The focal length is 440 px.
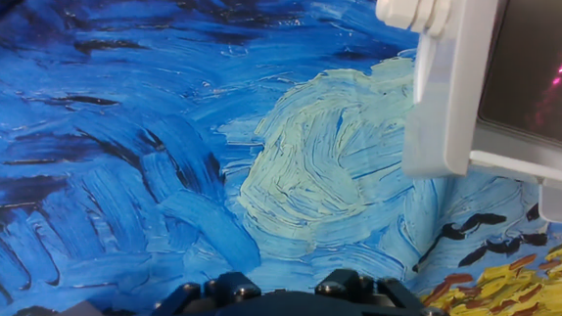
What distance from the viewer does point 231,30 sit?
1.255ft

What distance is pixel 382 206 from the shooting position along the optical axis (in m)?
0.369

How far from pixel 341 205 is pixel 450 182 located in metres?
0.095

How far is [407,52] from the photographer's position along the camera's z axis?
1.247ft

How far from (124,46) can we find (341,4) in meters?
0.189

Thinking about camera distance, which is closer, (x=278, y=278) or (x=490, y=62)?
(x=490, y=62)

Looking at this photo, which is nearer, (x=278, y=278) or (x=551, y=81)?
(x=551, y=81)

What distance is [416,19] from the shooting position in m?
0.223

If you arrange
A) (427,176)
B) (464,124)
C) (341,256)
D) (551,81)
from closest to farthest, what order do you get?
(464,124), (427,176), (551,81), (341,256)

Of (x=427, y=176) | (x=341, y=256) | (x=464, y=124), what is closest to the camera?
(x=464, y=124)

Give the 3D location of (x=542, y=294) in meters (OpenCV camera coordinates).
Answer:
(0.219, 0.115, 0.365)

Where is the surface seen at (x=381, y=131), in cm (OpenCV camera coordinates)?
(8.6, -2.3, 37.5)

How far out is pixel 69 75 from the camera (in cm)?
38.2

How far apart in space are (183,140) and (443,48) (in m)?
0.231

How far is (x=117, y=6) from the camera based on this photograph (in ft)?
1.264

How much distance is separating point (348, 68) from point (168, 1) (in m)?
0.165

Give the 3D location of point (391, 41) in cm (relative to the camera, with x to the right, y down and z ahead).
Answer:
(9.6, -10.1, 38.1)

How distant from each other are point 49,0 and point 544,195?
45.1 cm

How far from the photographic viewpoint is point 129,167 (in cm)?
37.6

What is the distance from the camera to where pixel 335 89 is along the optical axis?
378 millimetres

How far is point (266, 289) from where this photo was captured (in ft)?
1.207

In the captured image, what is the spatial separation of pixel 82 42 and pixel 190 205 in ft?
0.548

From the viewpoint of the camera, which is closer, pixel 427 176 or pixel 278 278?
pixel 427 176
